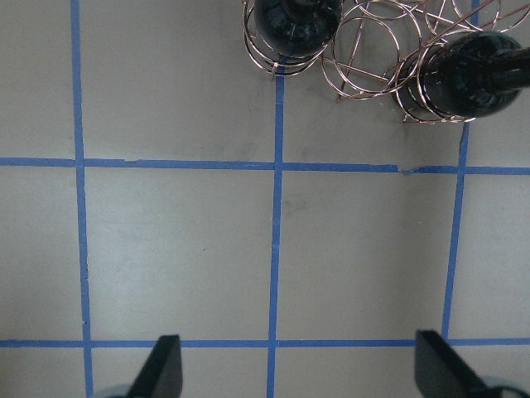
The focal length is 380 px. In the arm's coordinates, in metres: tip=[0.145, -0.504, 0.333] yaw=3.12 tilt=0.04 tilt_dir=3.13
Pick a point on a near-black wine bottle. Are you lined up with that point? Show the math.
Near-black wine bottle: at (296, 28)
Going straight down, the gripper lands at: (266, 220)
Error right in the image ≈ 0.019 m
Error up in the image ≈ 0.176 m
Image right, in the arm's axes = (cos(yaw), sin(yaw)) = (cos(3.12), sin(3.12)) = (-1.000, 0.022)
Image up, in the arm's axes = (-sin(yaw), cos(yaw)) = (-0.022, -1.000)
Move = error right × image right + error up × image up = 0.019 × (-1.000, 0.022) + 0.176 × (-0.022, -1.000) = (-0.023, -0.176) m
New position = tip + move = (0.145, -0.504) + (-0.023, -0.176) = (0.122, -0.680) m
Distance to move = √((-0.023)² + (-0.176)²) = 0.177 m
Lined up (within 0.02 m)? 0.177 ≥ 0.02, so no
